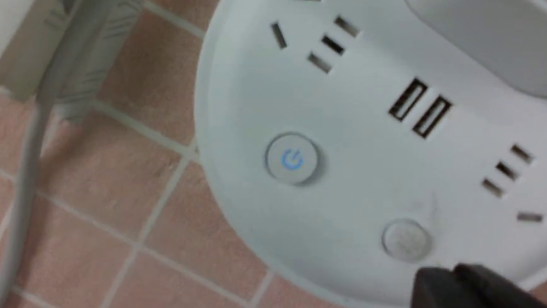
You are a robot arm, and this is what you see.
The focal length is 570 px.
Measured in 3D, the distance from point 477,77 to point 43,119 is 13.8 cm.
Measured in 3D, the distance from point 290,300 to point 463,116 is 9.1 cm.
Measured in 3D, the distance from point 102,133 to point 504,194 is 13.4 cm.
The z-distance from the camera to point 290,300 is 20.8 cm.
